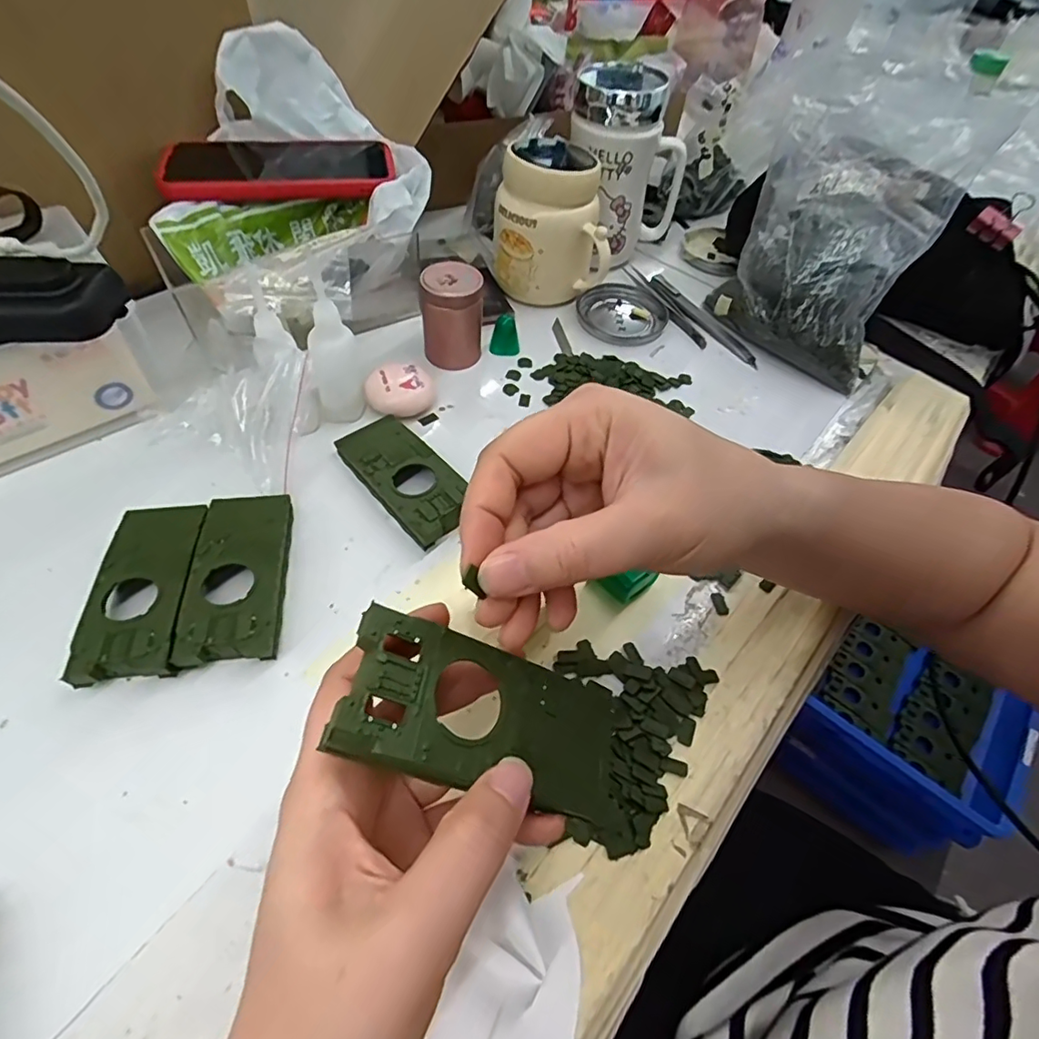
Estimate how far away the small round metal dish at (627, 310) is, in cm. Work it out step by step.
Edge pixels: (575, 307), (668, 322)
Physical span ≈ 8.3 cm
Apparent span = √((668 − 575)² + (322 − 307)²) = 94 px
Focal length ≈ 550 px
Distance from the camera = focal length × physical span / apparent span = 550 × 8.3 / 94 = 48.6 cm
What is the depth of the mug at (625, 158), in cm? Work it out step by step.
Edge pixels: (582, 68), (628, 261)
Physical span ≈ 17.7 cm
Apparent span = √((628 − 582)² + (261 − 68)²) = 198 px
Distance from the camera = focal length × physical span / apparent span = 550 × 17.7 / 198 = 49.2 cm
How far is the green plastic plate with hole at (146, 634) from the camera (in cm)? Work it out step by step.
Edge pixels: (205, 506), (67, 683)
Physical span ≈ 12.1 cm
Apparent span = √((205 − 67)² + (683 − 506)²) = 224 px
Distance from the camera = focal length × physical span / apparent span = 550 × 12.1 / 224 = 29.7 cm
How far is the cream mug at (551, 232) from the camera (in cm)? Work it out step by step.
Edge pixels: (551, 137), (551, 307)
Physical span ≈ 14.3 cm
Apparent span = 307 − 137 = 170 px
Distance from the camera = focal length × physical span / apparent span = 550 × 14.3 / 170 = 46.3 cm
